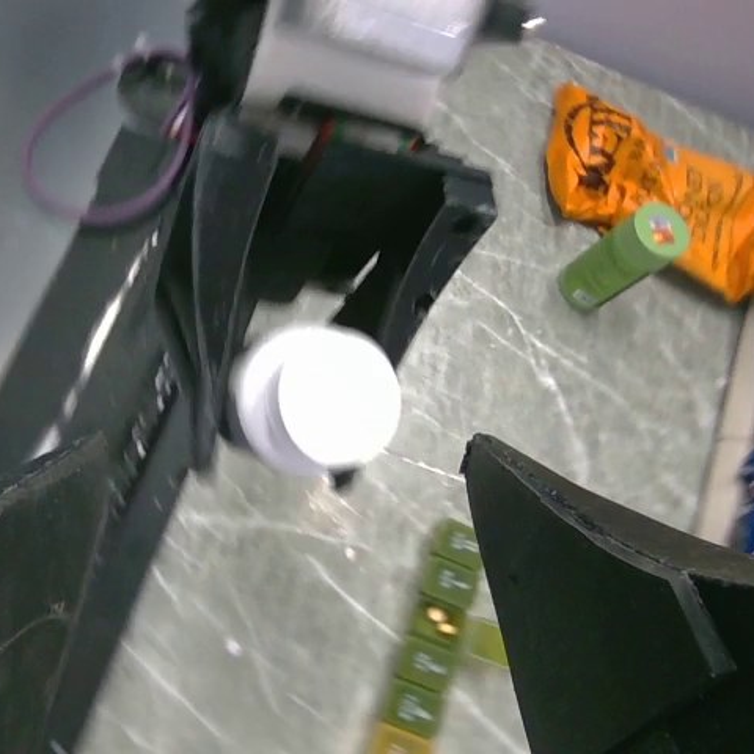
- How far apart are the jaw tips and the lid seen at [340, 393]?
Options: 3.8 cm | 7.6 cm | 1.9 cm | 15.2 cm
- 3.8 cm
